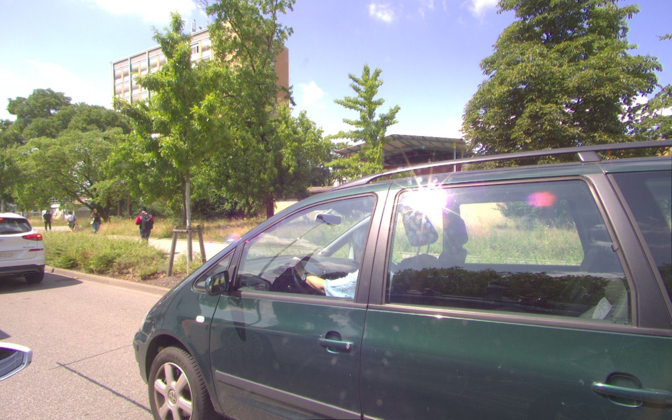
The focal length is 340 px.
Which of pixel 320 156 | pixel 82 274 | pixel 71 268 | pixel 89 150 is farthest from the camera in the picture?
pixel 89 150

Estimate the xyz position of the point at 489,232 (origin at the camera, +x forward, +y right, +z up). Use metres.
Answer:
(1.40, 0.62, -0.06)

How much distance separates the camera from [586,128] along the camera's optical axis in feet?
40.8

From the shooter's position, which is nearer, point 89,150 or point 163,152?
point 163,152

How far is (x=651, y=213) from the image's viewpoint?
116 centimetres

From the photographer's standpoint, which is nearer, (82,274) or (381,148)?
(82,274)

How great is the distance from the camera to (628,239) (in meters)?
1.13

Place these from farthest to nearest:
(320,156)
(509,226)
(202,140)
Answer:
(320,156)
(202,140)
(509,226)

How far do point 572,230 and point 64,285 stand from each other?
9.77 m

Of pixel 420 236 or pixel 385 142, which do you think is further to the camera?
pixel 385 142

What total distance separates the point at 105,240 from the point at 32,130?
54332 millimetres

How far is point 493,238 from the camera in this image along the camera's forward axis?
1.42 m

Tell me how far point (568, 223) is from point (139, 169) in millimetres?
20751

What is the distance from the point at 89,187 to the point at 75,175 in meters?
4.48

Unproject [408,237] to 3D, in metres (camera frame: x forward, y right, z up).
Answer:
(1.67, 0.35, -0.10)

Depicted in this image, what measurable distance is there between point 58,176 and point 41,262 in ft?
80.2

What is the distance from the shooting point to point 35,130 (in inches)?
1915

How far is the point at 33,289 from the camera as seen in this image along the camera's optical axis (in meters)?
7.40

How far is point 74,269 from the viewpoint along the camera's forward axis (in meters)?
9.71

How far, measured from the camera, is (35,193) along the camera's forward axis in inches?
989

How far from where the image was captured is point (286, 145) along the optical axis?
1945 centimetres

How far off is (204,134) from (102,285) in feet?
13.6

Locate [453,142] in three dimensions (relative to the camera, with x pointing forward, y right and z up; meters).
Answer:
(40.22, 13.64, 8.27)
